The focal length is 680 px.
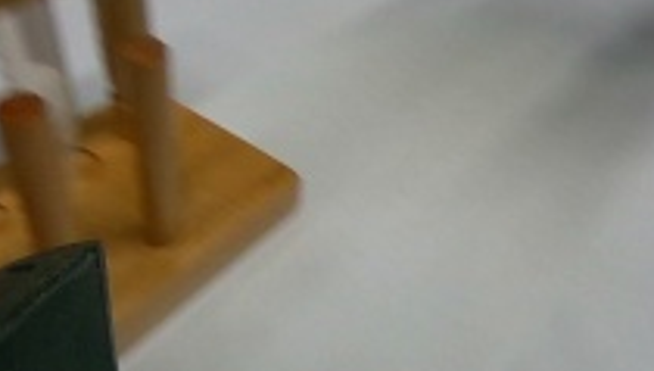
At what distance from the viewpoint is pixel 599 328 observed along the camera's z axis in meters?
0.190

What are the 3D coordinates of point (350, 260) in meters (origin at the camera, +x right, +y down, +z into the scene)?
(0.007, 0.023, 0.203)

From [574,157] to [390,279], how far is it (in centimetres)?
9.7

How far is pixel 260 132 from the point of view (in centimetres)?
24.5

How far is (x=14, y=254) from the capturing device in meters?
0.175

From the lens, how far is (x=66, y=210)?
0.141 metres

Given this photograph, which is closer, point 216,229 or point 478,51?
point 216,229

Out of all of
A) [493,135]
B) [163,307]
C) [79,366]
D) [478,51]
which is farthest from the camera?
[478,51]

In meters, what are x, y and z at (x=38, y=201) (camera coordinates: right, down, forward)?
(-0.056, 0.003, 0.137)

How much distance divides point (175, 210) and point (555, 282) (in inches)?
4.51

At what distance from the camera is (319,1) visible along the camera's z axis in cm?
31.7

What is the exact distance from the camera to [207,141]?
214 millimetres

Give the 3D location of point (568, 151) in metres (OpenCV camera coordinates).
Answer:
(0.091, -0.013, 0.252)

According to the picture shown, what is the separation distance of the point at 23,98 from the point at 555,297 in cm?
15.0

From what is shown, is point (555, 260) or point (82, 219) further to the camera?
point (555, 260)

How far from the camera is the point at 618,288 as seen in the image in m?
0.202

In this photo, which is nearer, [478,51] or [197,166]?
[197,166]

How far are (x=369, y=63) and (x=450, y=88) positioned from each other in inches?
1.38

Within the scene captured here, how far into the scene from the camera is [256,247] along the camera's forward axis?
20.4 cm

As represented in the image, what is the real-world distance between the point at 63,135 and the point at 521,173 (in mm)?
150

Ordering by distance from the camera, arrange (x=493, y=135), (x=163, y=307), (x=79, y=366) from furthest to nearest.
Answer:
(x=493, y=135)
(x=163, y=307)
(x=79, y=366)

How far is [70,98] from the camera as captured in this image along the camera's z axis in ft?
0.608

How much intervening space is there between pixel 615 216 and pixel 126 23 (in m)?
0.165
